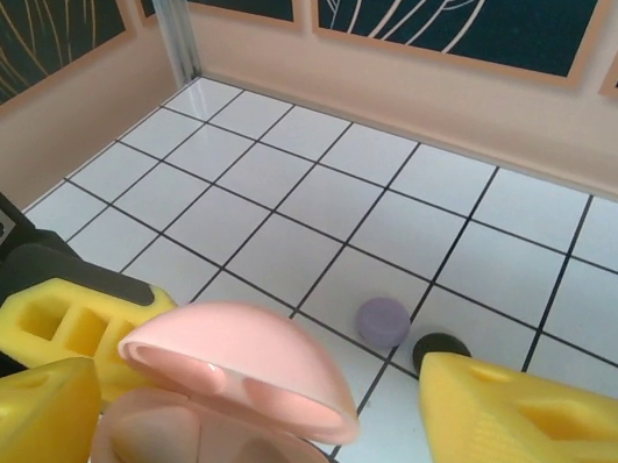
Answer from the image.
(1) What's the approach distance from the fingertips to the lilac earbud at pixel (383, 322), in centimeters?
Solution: approx. 27.6 cm
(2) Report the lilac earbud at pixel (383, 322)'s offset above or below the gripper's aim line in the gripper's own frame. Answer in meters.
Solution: down: 0.218 m
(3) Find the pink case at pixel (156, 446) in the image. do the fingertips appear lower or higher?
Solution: higher
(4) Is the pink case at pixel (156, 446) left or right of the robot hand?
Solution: left
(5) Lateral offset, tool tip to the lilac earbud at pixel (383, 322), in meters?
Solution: right: 0.125 m
